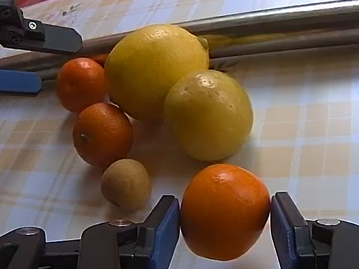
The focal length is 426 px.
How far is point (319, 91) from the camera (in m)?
0.239
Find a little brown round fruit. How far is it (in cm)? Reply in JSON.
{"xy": [125, 183], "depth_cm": 21.3}
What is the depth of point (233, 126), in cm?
21.0
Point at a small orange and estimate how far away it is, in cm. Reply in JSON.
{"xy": [102, 134], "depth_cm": 23.4}
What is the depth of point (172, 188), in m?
0.225
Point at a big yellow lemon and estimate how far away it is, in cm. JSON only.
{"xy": [156, 71], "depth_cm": 23.5}
